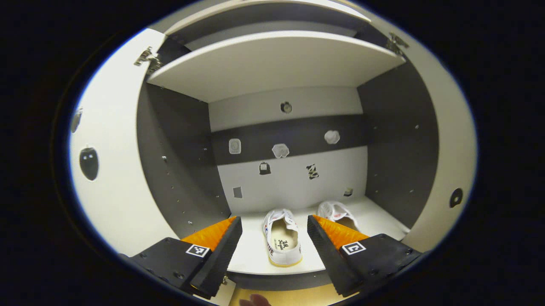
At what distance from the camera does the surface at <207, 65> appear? ~17.6 cm
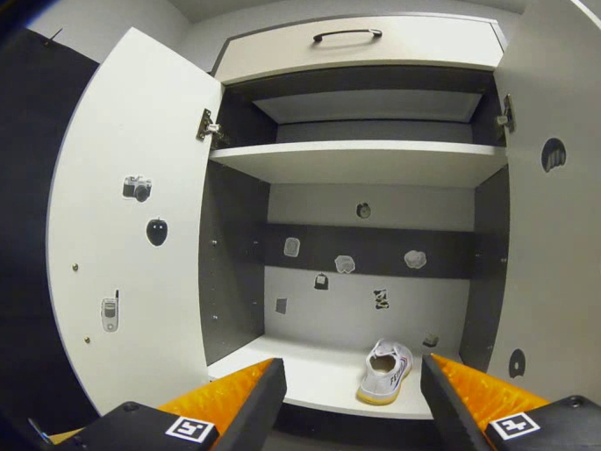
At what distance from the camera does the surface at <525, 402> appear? ~5.9 cm
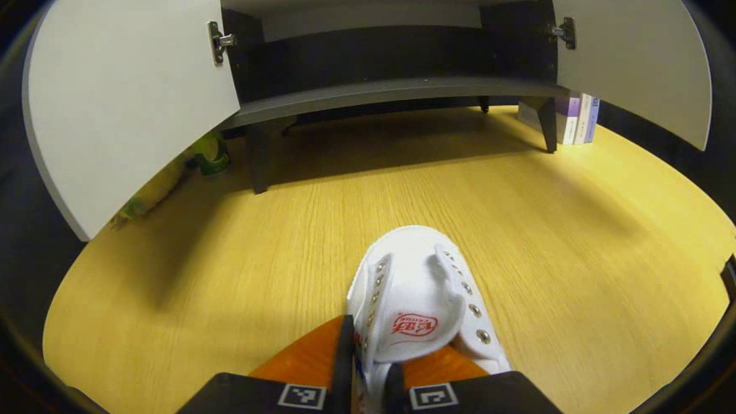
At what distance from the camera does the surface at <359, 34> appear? ~44.2 cm
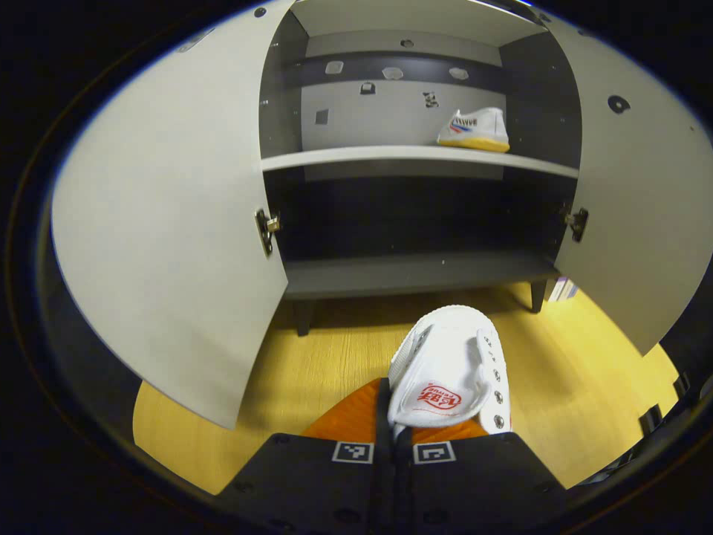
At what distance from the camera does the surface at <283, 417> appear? ~27.2 cm
